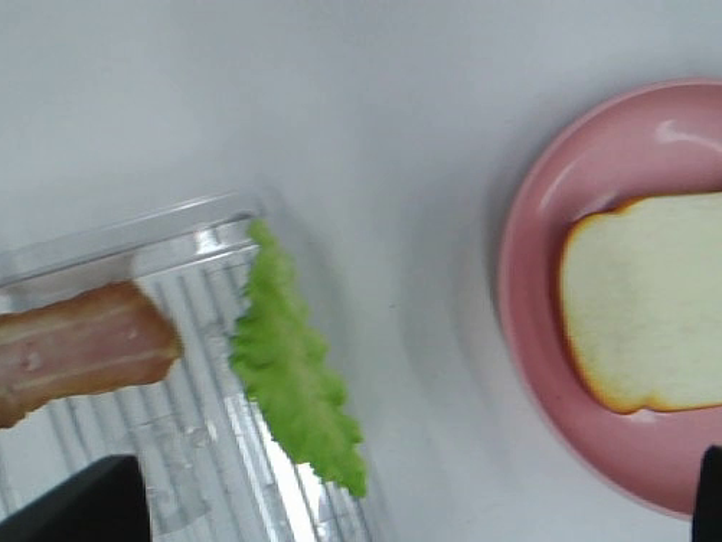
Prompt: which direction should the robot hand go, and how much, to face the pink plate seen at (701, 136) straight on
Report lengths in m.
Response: 0.144 meters right, then 0.028 meters up

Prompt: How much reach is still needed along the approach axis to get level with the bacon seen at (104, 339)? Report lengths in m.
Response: Around 0.206 meters

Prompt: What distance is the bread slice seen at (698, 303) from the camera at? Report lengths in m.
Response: Around 0.332 meters

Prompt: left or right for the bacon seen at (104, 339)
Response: Left

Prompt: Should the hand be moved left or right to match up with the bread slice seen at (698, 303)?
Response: Right

